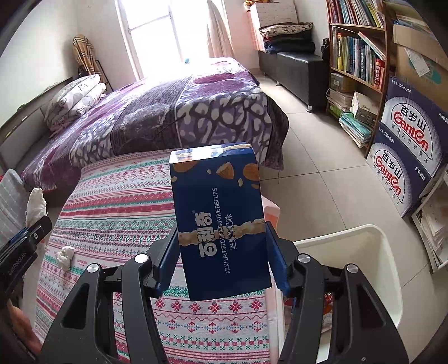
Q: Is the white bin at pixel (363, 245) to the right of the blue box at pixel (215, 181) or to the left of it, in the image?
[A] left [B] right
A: [B] right
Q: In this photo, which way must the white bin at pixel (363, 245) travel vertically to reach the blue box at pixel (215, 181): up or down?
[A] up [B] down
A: [A] up
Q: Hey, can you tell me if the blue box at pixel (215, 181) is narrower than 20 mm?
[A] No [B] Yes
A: [A] No
